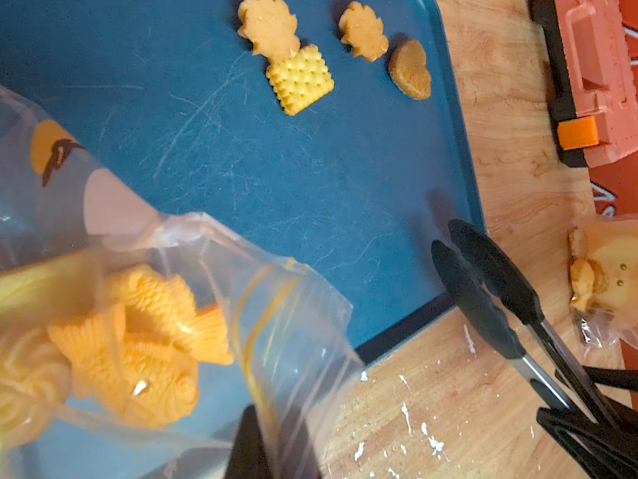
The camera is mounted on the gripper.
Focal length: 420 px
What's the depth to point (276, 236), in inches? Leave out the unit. 10.2
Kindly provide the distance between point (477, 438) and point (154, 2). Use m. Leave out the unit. 0.408
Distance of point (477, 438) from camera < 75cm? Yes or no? yes
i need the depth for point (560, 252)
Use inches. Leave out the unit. 21.9
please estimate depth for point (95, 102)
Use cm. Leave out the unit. 18.7
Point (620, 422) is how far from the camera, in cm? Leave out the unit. 34.3
